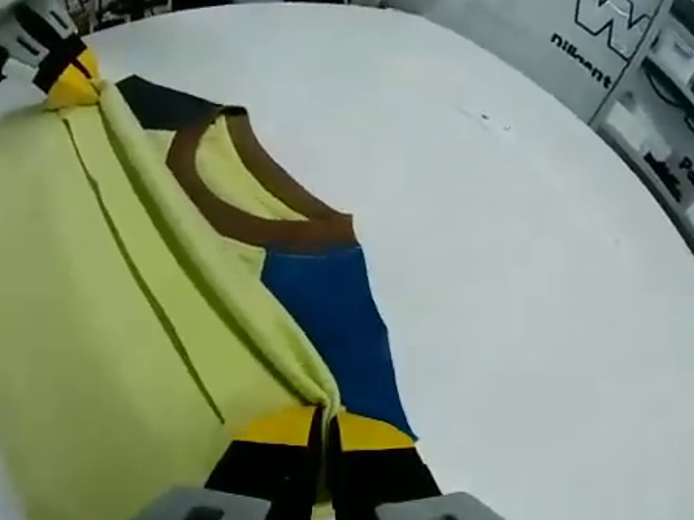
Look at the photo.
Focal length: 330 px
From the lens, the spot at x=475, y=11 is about 69.0 in away.
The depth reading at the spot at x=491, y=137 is 12.8 in.
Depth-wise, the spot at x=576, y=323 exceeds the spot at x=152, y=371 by 3.5 in.
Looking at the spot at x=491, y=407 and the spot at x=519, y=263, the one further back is the spot at x=519, y=263.
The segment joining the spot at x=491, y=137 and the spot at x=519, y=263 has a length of 7.2 in.
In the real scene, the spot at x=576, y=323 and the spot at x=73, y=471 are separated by 11.8 in, point to point.
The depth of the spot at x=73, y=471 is 2.7 in.
